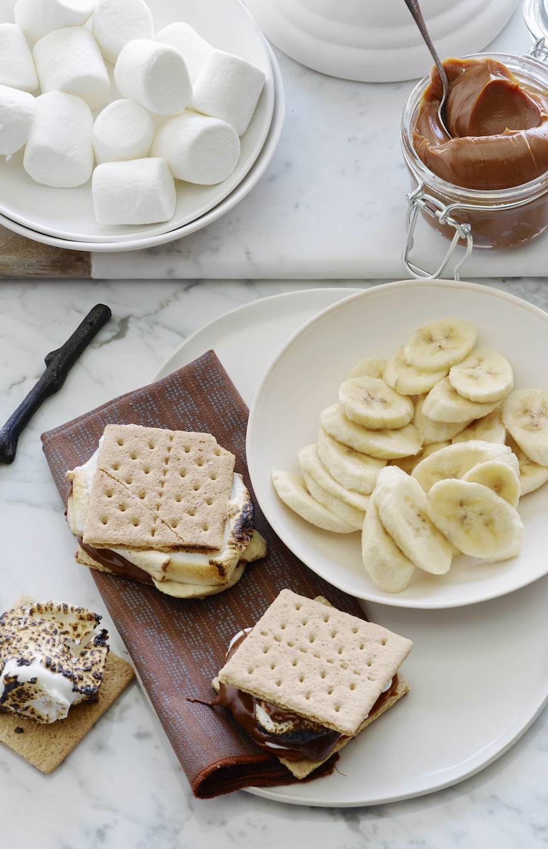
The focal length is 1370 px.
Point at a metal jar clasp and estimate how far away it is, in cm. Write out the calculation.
Position in the image: (444, 218)
Edge pixels: (419, 183), (455, 279)
Size in pixels = sqrt((455 - 419)^2 + (279 - 183)^2) = 103 px
True size ≈ 4.5 cm
Distance from the camera = focal length * true size / size in pixels = 1370 * 4.5 / 103 = 59.9 cm
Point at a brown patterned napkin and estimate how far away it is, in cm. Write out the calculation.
Position in the image: (208, 623)
Edge pixels: (160, 381), (228, 792)
Size in pixels = sqrt((228 - 160)^2 + (792 - 381)^2) = 417 px
True size ≈ 17.4 cm
Distance from the camera = focal length * true size / size in pixels = 1370 * 17.4 / 417 = 57.2 cm
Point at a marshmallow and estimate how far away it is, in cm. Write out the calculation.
Position in the image: (60, 142)
Edge pixels: (58, 188), (63, 92)
Size in pixels = sqrt((63 - 58)^2 + (188 - 92)^2) = 96 px
True size ≈ 4.4 cm
Distance from the camera = focal length * true size / size in pixels = 1370 * 4.4 / 96 = 62.8 cm
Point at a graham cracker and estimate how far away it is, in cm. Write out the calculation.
Position in the image: (315, 662)
Edge pixels: (236, 650), (395, 672)
Size in pixels = sqrt((395 - 236)^2 + (672 - 650)^2) = 161 px
True size ≈ 6.3 cm
Distance from the camera = focal length * true size / size in pixels = 1370 * 6.3 / 161 = 53.6 cm
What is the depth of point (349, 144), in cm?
67.0
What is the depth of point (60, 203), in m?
0.635
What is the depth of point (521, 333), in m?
0.585
